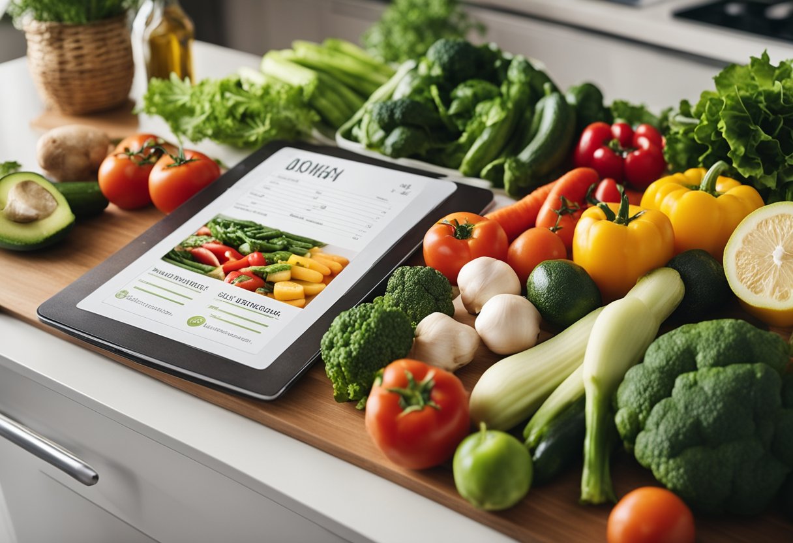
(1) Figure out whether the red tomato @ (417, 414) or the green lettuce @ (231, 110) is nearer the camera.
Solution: red tomato
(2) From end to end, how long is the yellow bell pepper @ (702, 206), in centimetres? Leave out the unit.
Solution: 8.6
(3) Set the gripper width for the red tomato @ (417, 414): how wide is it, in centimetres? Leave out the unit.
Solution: 6.6
